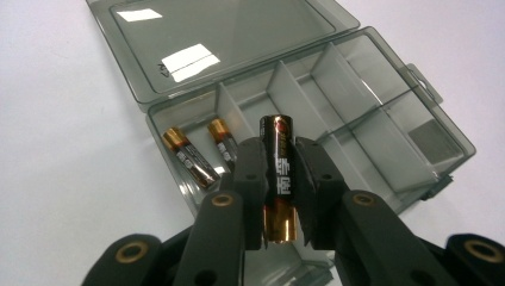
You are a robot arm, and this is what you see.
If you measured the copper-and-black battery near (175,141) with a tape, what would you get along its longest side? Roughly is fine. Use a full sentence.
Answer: The true length of the copper-and-black battery near (175,141), not its pixel size, is 2in.
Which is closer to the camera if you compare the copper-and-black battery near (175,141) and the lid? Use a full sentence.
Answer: The nearer to the camera, of the copper-and-black battery near (175,141) and the lid, is the copper-and-black battery.
